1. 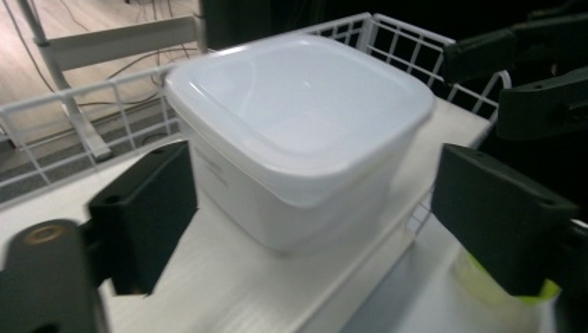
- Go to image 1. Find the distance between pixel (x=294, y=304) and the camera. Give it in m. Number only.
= 0.138
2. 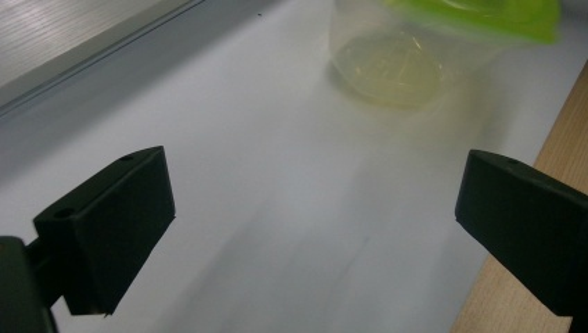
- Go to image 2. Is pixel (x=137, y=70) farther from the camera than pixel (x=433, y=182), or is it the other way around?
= pixel (x=137, y=70)
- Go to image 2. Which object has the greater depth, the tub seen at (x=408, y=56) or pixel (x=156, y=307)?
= tub seen at (x=408, y=56)
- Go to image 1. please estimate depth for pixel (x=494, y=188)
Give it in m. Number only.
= 0.082
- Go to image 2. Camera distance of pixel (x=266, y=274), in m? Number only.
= 0.126
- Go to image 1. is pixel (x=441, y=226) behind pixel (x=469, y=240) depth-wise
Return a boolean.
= True
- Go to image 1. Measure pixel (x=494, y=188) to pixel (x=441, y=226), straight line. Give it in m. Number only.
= 0.400
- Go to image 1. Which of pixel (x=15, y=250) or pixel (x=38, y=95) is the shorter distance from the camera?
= pixel (x=15, y=250)
